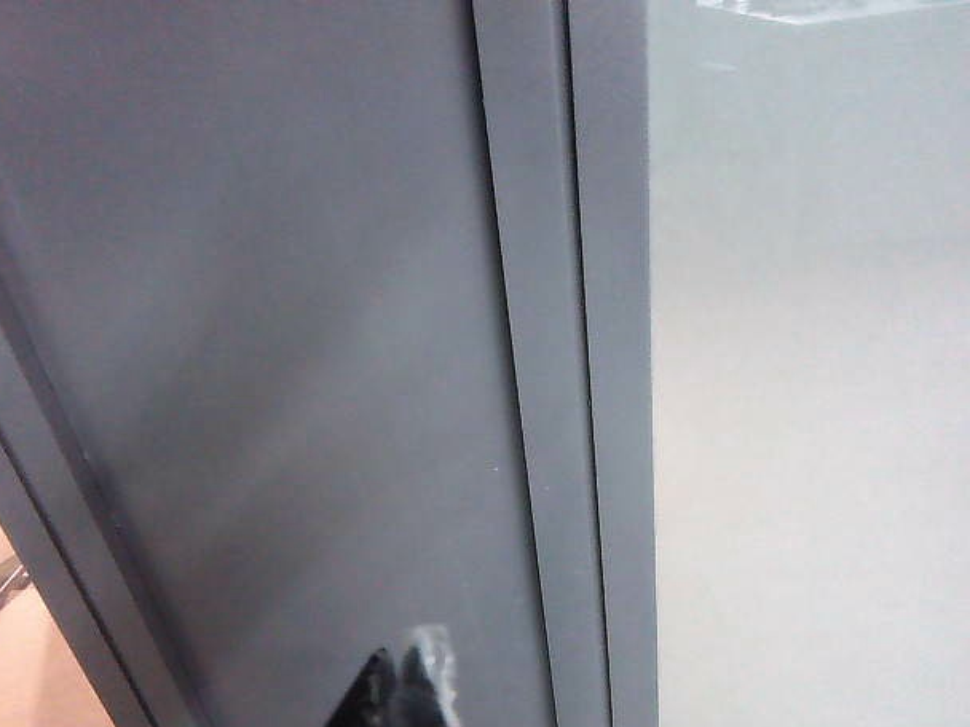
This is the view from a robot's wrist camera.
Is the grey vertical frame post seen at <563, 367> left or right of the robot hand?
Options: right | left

right

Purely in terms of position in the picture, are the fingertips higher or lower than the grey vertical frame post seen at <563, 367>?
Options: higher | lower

lower

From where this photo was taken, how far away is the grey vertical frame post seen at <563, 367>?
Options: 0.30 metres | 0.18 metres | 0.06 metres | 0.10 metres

0.30 metres

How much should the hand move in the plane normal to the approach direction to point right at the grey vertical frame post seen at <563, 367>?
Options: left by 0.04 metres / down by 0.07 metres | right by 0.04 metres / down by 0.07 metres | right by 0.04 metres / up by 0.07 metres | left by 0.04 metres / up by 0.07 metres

right by 0.04 metres / down by 0.07 metres

